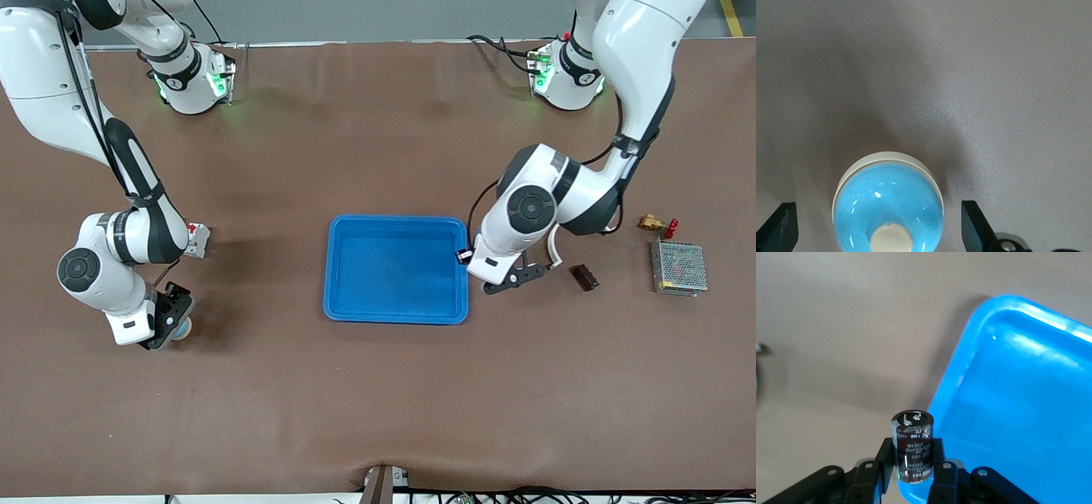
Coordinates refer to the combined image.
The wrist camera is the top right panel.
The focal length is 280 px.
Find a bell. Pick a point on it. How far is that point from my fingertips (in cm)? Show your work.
Where the fingertips would meet: at (879, 206), depth ≈ 16.4 cm
Bell: at (881, 208), depth ≈ 12.9 cm
Ahead = object depth - fingertip depth = 12.9 - 16.4 = -3.5 cm
Right of the fingertips ≈ 0.3 cm
Down from the fingertips ≈ -1.2 cm
Total distance = √(ahead² + right² + down²) = √((-3.5)² + 0.3² + (-1.2)²) = 3.7 cm
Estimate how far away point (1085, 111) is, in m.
0.167
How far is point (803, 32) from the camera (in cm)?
15.6
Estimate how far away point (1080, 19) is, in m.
0.162
